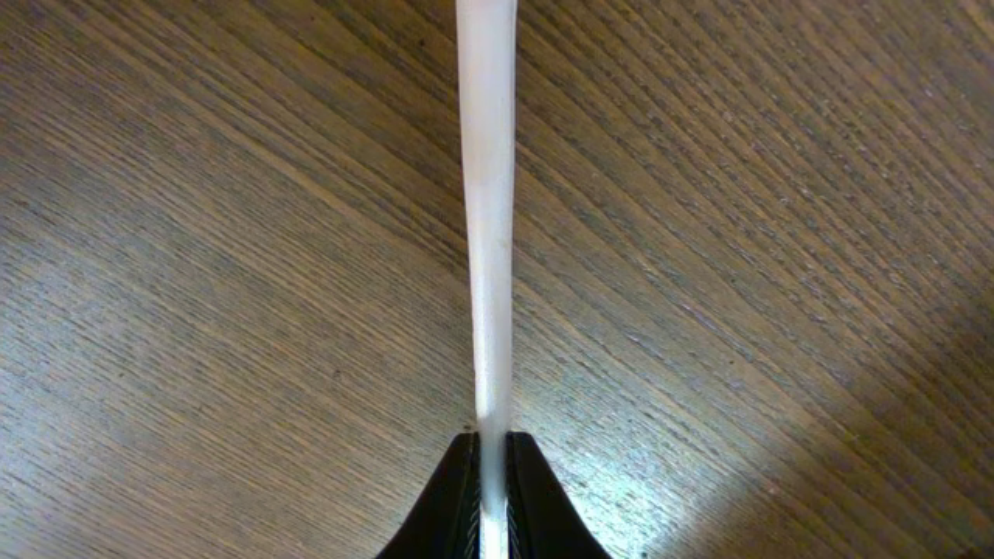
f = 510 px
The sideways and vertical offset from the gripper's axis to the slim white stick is 0.2 cm left and 7.2 cm up.
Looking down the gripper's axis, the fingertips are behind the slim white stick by 3.7 cm.
